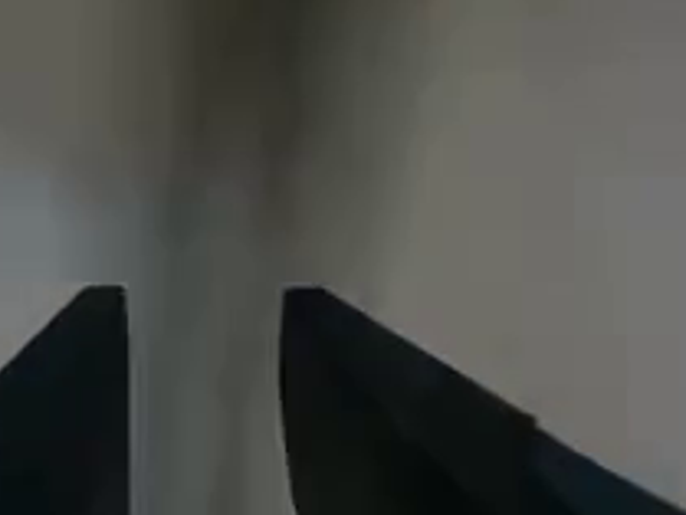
Would you say pixel (484, 119) sits under 6 centimetres away from the camera?
[A] No
[B] Yes
[A] No
How far is pixel (290, 414) from pixel (621, 142)?
[A] 5.5 centimetres
[B] 9.8 centimetres
[A] 5.5 centimetres
Roughly how far is pixel (484, 119) from pixel (205, 126) in the actual scene?
[A] 1.5 centimetres
[B] 3.2 centimetres
[B] 3.2 centimetres
Which of pixel (205, 126) and pixel (385, 405) is at the greater distance from the camera?
[A] pixel (205, 126)
[B] pixel (385, 405)
[A] pixel (205, 126)
Length of the straight line joining pixel (556, 313) and pixel (64, 136)?
[A] 6.8 centimetres
[B] 4.1 centimetres
[A] 6.8 centimetres
Work out how far pixel (290, 414) is from the camera's viewpoint.
[A] 10.4 centimetres
[B] 21.0 centimetres
[A] 10.4 centimetres
Give me the depth of pixel (621, 142).
[A] 28.5 centimetres
[B] 61.2 centimetres
[C] 13.3 centimetres
[D] 131.2 centimetres
[C] 13.3 centimetres
